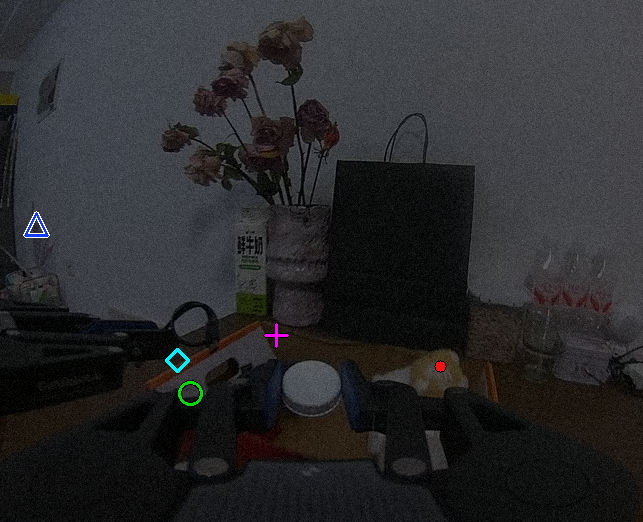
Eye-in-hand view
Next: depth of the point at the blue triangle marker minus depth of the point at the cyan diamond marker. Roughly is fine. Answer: The gap is 101cm.
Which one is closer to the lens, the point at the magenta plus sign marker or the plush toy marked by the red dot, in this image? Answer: Going with the plush toy marked by the red dot.
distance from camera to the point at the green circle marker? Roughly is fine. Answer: Depth: 34cm.
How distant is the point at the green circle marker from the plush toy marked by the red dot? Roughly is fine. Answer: Close to 27cm.
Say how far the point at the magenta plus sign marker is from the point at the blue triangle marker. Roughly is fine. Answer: Just about 200cm.
